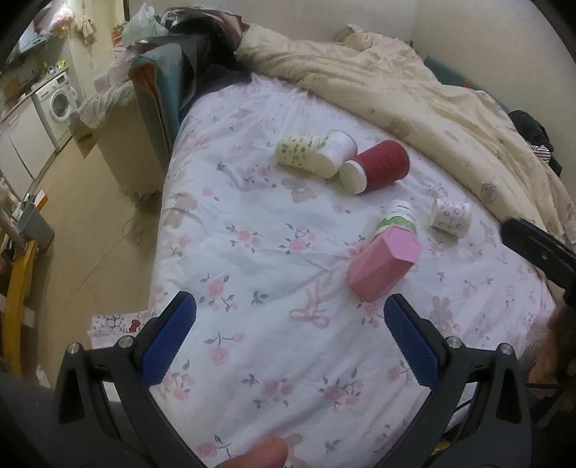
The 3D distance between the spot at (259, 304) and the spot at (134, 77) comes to forty-eight centimetres.
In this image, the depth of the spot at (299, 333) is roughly twenty-three centimetres.
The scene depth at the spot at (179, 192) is thirty-two centimetres.
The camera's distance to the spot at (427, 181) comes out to forty-one centimetres.
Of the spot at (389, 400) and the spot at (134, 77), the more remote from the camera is the spot at (134, 77).
